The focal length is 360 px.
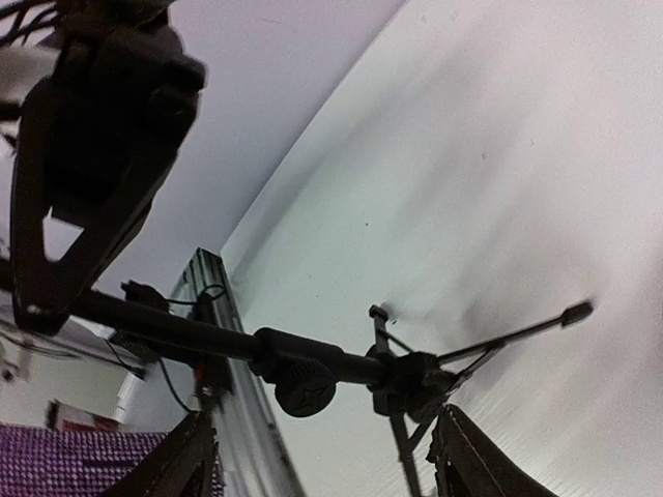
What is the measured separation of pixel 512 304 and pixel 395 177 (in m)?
0.189

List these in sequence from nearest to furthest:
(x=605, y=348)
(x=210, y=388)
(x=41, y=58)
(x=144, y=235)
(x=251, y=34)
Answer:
(x=41, y=58), (x=605, y=348), (x=210, y=388), (x=251, y=34), (x=144, y=235)

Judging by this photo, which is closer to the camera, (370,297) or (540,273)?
(540,273)

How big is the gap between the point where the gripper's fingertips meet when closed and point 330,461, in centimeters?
22.9

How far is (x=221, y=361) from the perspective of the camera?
1.443ft

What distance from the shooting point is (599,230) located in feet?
0.626

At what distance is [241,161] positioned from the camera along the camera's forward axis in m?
0.570

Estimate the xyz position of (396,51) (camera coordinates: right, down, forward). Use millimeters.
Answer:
(107, -294, 466)

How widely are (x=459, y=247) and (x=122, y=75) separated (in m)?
0.257

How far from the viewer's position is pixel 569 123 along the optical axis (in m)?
0.231

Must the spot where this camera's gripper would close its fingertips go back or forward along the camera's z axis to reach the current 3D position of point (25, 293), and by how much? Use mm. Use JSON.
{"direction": "back", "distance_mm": 19}

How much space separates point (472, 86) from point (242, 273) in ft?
1.323

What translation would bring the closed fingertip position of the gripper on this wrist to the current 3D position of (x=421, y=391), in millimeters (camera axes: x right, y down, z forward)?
(50, 20, 73)

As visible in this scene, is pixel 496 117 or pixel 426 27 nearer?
pixel 496 117

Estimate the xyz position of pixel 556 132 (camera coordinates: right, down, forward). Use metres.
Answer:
(0.190, -0.096, 0.238)

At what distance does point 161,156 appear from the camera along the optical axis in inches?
4.84

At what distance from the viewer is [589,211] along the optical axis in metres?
0.200

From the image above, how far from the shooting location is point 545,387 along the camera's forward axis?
0.183 metres

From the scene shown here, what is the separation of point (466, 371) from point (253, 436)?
25.2 centimetres

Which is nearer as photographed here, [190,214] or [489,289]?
[489,289]

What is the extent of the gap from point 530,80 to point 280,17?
0.386m

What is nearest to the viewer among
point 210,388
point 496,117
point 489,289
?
point 489,289

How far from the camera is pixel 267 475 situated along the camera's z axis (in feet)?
1.026

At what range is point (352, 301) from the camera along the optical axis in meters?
0.341

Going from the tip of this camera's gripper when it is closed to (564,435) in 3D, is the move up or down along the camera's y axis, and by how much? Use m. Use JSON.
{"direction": "down", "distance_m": 0.060}

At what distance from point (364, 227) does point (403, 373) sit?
0.220 meters

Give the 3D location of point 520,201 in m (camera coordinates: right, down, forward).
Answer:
(0.152, -0.037, 0.246)
